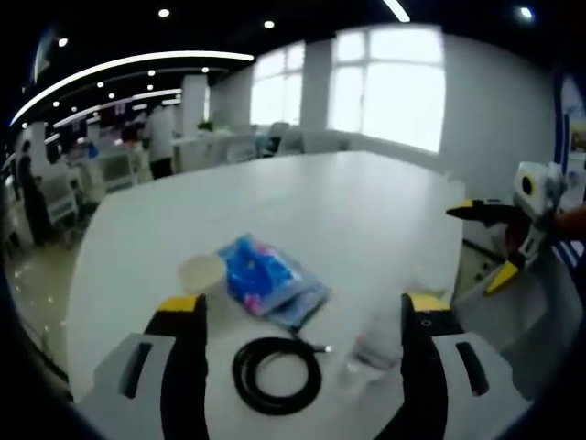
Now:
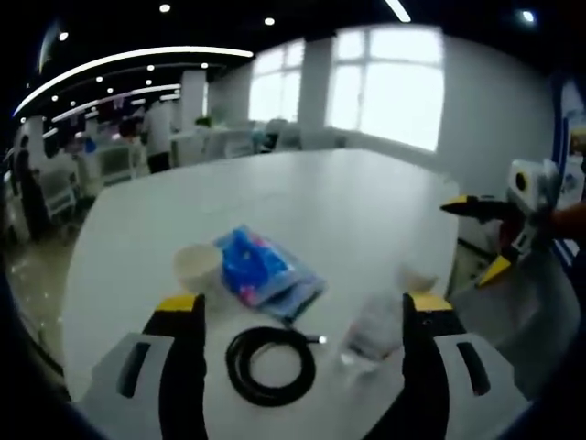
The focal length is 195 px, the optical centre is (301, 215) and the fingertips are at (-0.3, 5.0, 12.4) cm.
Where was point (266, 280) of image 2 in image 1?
[271, 289]
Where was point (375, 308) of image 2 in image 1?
[382, 317]
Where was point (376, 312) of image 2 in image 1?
[383, 320]
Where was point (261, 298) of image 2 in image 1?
[266, 307]
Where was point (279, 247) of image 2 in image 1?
[284, 255]
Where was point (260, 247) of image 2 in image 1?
[264, 256]
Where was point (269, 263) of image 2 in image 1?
[274, 272]
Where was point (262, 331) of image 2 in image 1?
[269, 341]
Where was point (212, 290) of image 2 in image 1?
[217, 300]
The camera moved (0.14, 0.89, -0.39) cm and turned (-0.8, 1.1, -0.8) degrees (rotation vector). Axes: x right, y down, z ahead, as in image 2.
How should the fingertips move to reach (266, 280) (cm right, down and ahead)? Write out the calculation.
Match in image 1: (271, 289)
Lens distortion: small
Without the rotation = (271, 289) rotated by (0.8, -1.1, 0.8) degrees = (266, 286)
Shift in y = 286 - 280 = 6 px, too small to triangulate
Estimated depth ≈ 26.5 cm
Right of the camera ≈ -4.9 cm
Down from the camera ≈ 9.2 cm
Offset = (right, down, depth) - fingertips = (-4.9, 9.2, 26.5) - (-0.3, 5.0, 12.4) = (-4.6, 4.2, 14.1) cm
Between the fingers? no
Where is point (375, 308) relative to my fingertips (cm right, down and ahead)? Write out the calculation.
Match in image 1: (382, 317)
Lens distortion: too large to triangulate
Estimated depth ≈ 13.5 cm
Right of the camera ≈ 6.0 cm
Down from the camera ≈ 7.4 cm
Offset = (right, down, depth) - fingertips = (6.0, 7.4, 13.5) - (-0.3, 5.0, 12.4) = (6.3, 2.4, 1.1) cm
Between the fingers? no
